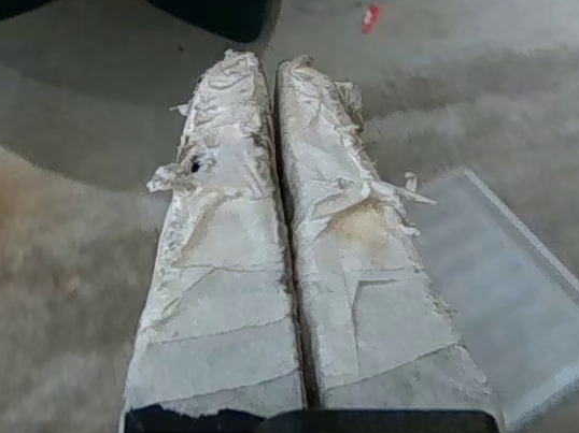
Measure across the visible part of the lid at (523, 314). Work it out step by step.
True size ~ 27.8 cm
Endpoints: (432, 179), (575, 390)
Size in the image = sqrt((575 - 432)**2 + (390 - 179)**2) = 255 px
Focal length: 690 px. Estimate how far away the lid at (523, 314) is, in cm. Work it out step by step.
Distance from the camera = focal length * true size / size in the image = 690 * 27.8 / 255 = 75.2 cm
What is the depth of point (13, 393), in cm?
74.0
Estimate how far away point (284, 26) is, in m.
1.077
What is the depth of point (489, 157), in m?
0.892
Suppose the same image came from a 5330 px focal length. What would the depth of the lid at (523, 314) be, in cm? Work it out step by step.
Distance from the camera = focal length * true size / size in the image = 5330 * 27.8 / 255 = 581.1 cm
